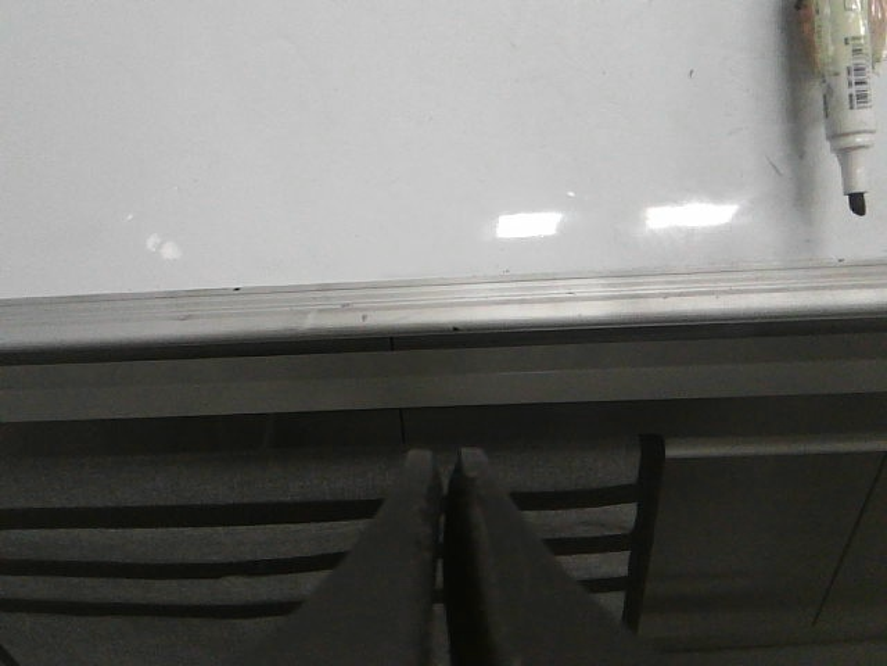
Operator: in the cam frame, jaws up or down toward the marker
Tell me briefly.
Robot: Up, in the image.
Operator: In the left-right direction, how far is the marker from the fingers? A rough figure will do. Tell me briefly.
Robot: 0.13m to the right, more or less.
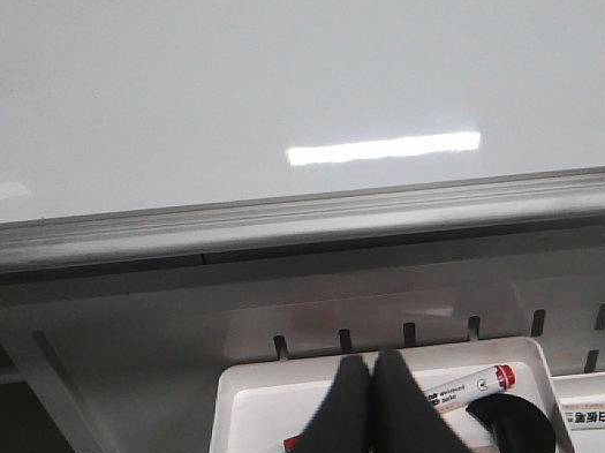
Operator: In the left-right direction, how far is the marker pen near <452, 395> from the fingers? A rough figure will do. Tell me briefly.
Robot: 0.05m to the right, more or less.
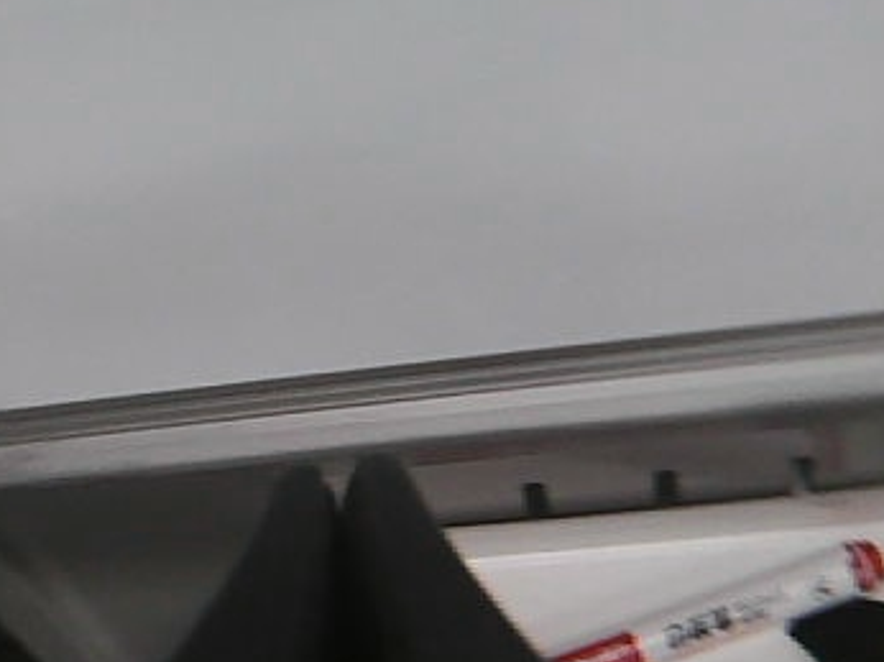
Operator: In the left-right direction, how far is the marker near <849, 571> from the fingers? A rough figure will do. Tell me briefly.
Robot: 0.16m to the right, more or less.
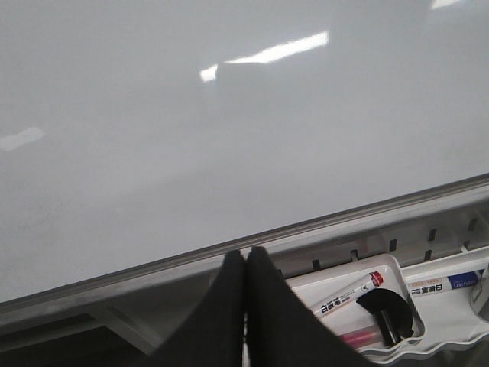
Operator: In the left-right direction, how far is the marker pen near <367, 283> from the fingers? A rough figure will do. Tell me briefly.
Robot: 0.13m to the right, more or less.
